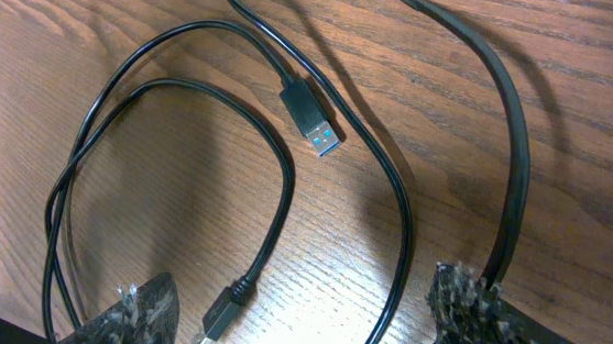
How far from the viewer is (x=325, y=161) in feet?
0.559

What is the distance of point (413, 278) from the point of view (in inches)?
5.74

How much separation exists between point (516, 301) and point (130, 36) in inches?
10.57

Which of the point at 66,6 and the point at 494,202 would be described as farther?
the point at 66,6

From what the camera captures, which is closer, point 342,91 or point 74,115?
point 342,91

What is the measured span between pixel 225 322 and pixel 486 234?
0.393 ft

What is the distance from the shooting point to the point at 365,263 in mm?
154

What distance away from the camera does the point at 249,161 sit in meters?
0.187

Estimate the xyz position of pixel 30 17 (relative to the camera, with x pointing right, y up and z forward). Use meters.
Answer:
(-0.241, 0.136, 0.304)

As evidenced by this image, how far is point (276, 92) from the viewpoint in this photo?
188 mm

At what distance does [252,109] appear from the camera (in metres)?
0.192

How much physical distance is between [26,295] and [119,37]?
19.3 centimetres

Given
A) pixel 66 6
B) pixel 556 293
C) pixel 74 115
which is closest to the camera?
pixel 556 293

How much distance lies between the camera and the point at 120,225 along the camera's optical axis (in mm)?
216

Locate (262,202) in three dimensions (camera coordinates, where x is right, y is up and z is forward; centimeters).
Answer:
(-2.2, -1.6, 18.0)

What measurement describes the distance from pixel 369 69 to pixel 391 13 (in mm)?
29

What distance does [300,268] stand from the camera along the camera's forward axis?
165mm

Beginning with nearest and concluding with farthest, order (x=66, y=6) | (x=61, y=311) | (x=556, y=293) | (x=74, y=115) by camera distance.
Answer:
(x=556, y=293) → (x=61, y=311) → (x=74, y=115) → (x=66, y=6)

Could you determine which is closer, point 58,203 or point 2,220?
point 58,203

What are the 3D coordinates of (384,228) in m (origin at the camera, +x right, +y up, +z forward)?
(0.033, -0.024, 0.154)

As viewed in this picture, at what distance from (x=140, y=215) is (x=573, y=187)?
0.700 ft

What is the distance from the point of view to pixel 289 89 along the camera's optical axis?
17.9 cm

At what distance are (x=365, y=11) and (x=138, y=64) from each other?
15.4 cm
